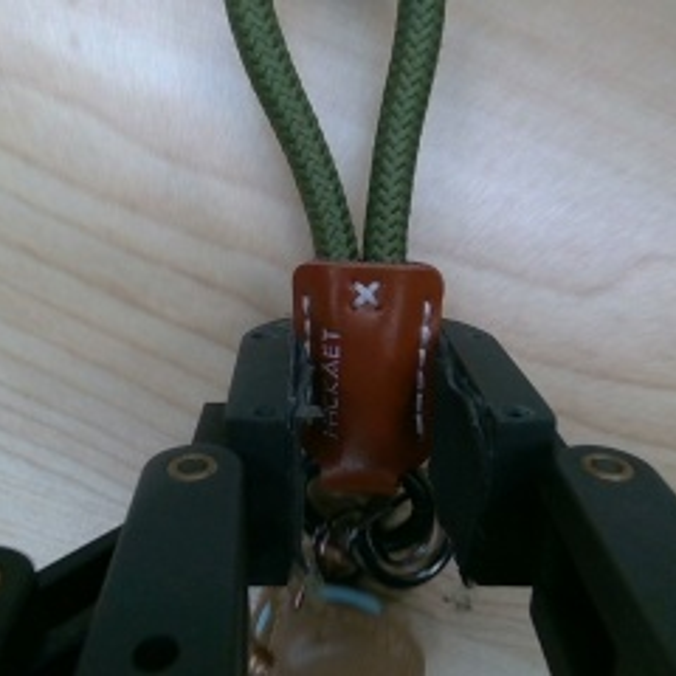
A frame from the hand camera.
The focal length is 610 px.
Prompt: Along whichever side is longest, how long is the tan leather charm at x=367, y=302?
A) 1.9 cm
B) 9.3 cm
C) 3.3 cm
D) 5.5 cm
Response: C

Prompt: Set the gripper width for the tan leather charm at x=367, y=302: how wide is it?
A) 1.7 cm
B) 12.3 cm
C) 6.4 cm
D) 3.3 cm
Response: A

